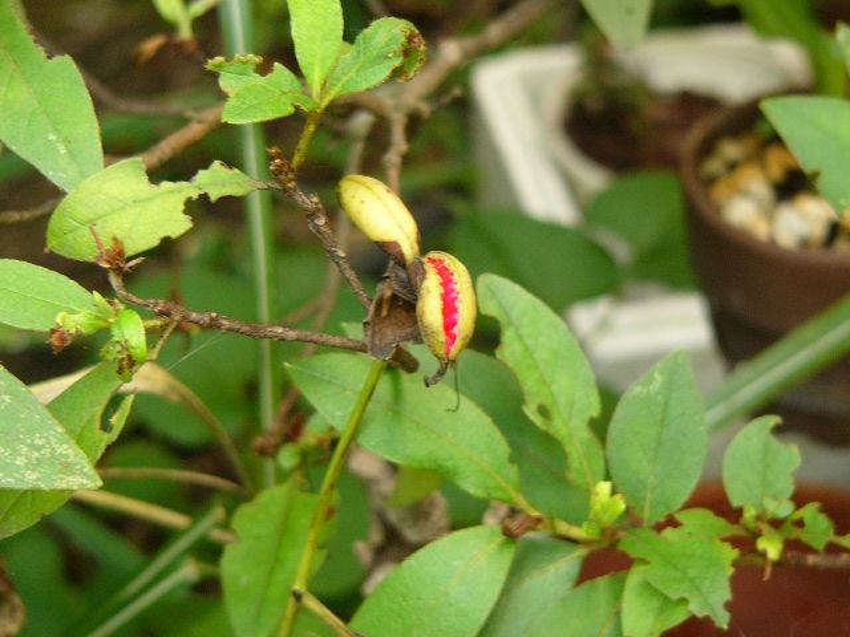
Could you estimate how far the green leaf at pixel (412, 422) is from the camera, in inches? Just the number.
14.0
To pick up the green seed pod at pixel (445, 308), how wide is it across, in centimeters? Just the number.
1.1
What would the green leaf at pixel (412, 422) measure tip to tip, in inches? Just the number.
2.0
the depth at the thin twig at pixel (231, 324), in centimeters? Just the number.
32.5
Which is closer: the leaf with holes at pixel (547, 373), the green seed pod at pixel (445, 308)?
green seed pod
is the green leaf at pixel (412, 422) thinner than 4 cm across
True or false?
True
